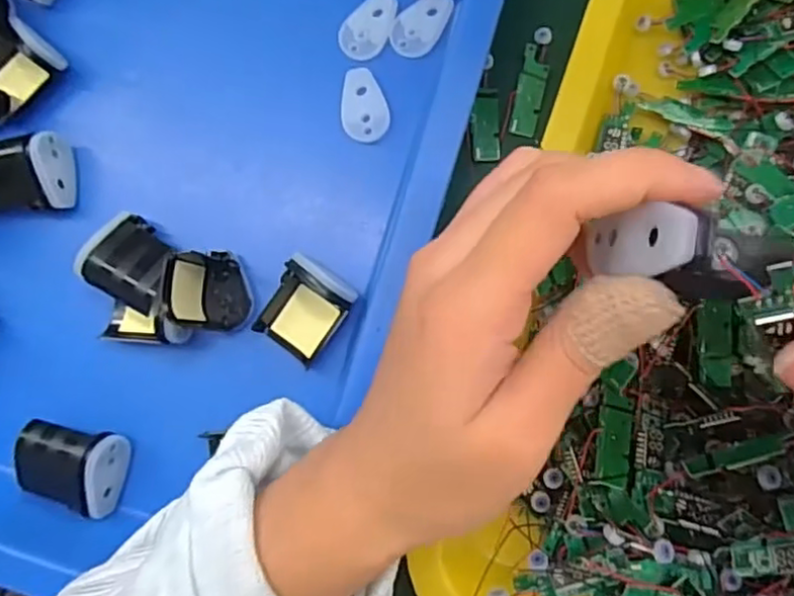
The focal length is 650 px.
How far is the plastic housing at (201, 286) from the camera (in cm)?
28.4
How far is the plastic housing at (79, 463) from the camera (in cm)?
28.5
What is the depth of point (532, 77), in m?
0.307
